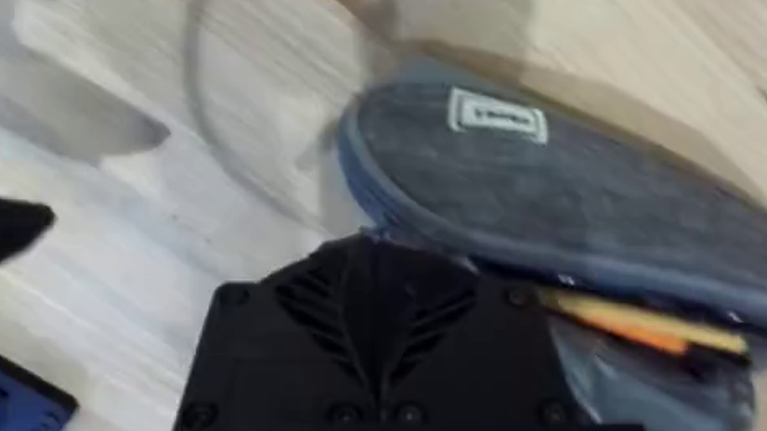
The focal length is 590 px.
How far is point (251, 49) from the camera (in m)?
0.267
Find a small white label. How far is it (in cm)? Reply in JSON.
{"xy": [478, 110], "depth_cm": 23.1}
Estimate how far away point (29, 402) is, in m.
0.357
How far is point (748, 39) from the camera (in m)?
0.253
